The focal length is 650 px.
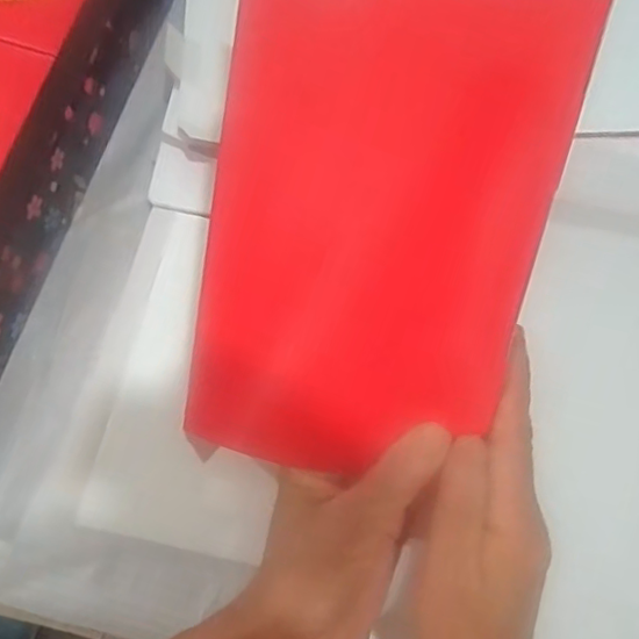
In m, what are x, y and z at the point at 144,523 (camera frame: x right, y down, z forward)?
(-0.098, 0.116, 0.368)

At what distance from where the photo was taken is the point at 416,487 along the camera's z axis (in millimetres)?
252

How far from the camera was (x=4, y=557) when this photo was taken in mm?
374

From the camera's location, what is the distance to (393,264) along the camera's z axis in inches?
11.14

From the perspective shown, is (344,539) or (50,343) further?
(50,343)

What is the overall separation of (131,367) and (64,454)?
0.206 ft

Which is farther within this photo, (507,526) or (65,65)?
(65,65)

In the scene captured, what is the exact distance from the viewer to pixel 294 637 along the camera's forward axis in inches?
9.78

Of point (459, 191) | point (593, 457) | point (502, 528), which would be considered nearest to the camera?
point (502, 528)

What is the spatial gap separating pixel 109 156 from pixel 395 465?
31.0 centimetres

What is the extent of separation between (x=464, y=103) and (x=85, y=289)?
0.264 meters

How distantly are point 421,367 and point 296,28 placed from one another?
14.4 cm

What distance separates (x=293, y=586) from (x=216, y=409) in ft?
0.265

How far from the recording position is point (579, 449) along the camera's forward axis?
1.225 feet

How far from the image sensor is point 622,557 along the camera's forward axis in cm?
34.2

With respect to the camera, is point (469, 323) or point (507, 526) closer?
point (507, 526)

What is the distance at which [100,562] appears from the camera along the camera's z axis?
1.205ft

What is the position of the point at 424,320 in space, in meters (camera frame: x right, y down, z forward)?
(0.046, 0.001, 0.284)

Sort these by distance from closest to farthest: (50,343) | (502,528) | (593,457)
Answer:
1. (502,528)
2. (593,457)
3. (50,343)

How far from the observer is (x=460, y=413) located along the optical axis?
0.280 metres

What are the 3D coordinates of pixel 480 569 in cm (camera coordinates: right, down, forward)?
(6.1, 9.4, 23.7)

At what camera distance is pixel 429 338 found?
284mm

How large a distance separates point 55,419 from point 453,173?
0.271 metres
